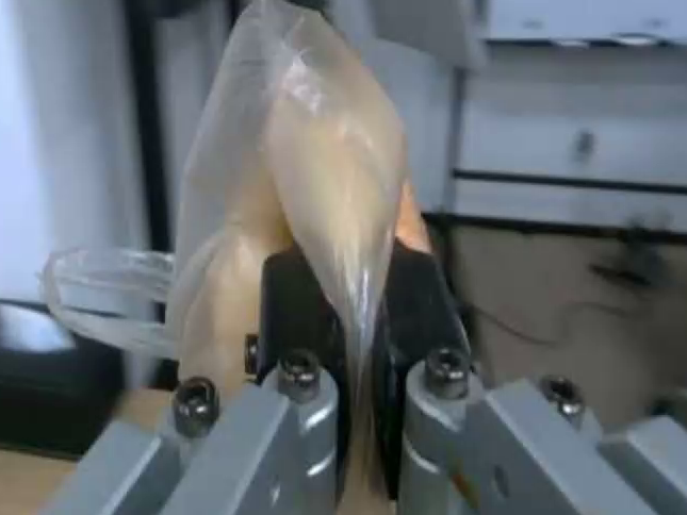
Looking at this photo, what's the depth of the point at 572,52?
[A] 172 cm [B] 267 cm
[B]
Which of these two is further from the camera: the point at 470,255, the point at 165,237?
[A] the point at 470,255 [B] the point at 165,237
[A]
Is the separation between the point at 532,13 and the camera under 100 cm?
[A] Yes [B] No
[B]
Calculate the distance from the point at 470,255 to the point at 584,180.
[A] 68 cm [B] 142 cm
[A]
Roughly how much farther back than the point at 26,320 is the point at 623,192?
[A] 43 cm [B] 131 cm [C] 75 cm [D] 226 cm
[D]
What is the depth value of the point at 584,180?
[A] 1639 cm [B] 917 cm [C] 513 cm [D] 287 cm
[D]
